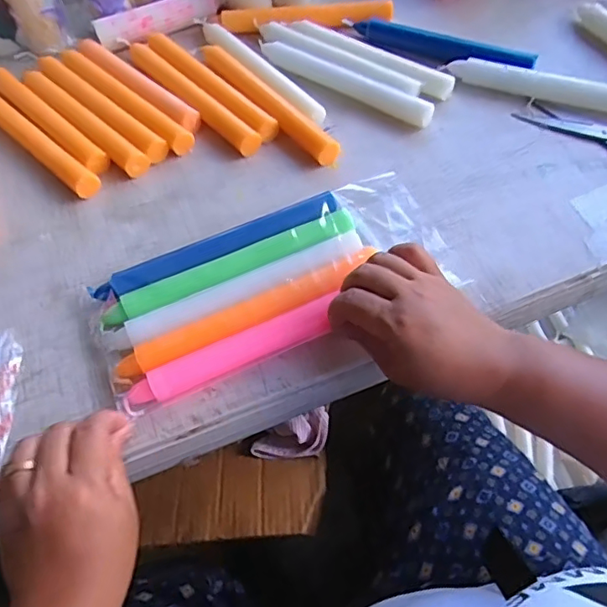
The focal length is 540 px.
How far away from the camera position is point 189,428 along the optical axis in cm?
37.8

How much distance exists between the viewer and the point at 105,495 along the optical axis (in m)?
0.30

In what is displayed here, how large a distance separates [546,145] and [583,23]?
7.68 inches

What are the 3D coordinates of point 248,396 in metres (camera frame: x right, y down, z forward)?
(-0.039, 0.066, 0.385)

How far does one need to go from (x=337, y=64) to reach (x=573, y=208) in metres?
0.27

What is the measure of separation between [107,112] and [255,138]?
0.15 m

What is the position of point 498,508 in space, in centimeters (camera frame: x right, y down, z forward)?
(16.6, 17.5, 46.3)

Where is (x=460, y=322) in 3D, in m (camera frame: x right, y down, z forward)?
(0.099, 0.012, 0.342)

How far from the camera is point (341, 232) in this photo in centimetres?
43.0

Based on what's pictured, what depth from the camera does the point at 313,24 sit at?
23.08 inches

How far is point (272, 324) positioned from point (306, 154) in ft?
0.64

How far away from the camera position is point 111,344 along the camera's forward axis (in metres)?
0.40

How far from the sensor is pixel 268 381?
391 millimetres

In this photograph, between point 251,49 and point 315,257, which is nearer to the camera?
point 315,257

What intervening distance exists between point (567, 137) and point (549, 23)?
0.19m

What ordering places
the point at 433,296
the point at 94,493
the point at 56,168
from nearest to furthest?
the point at 94,493
the point at 433,296
the point at 56,168

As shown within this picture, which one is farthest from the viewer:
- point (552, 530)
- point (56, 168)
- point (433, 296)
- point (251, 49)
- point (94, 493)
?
point (251, 49)

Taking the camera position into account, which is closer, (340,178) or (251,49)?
(340,178)

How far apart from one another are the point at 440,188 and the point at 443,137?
6.6 cm

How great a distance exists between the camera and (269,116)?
50.6cm

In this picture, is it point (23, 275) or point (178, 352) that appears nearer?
point (178, 352)

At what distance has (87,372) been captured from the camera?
1.316 feet

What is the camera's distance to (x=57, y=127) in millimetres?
518
